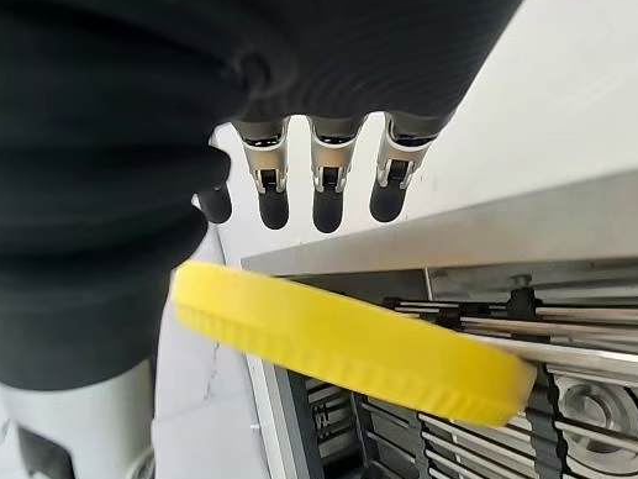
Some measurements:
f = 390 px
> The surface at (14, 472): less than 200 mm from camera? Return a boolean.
False
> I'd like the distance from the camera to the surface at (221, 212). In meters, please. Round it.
Roughly 0.16 m
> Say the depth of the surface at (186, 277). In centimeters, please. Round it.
Roughly 17 cm
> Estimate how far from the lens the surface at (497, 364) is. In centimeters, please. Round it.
Roughly 16 cm
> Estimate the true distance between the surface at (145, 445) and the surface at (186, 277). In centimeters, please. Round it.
Roughly 10 cm
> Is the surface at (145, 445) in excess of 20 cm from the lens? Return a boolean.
False
